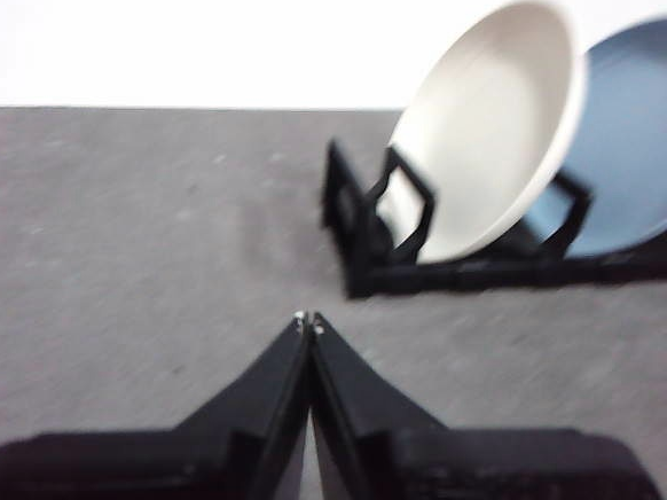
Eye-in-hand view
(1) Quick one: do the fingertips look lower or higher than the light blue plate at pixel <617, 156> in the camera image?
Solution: lower
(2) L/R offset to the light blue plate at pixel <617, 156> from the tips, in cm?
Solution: 24.6 cm to the right
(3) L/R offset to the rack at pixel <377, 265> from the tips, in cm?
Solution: 5.0 cm to the right
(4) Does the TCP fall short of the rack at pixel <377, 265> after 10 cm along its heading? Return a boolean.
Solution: true
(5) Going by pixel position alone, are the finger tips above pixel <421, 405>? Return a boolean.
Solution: true
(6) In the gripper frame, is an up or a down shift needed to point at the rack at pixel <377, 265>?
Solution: down
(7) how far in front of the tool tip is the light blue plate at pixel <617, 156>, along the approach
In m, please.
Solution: 0.296 m
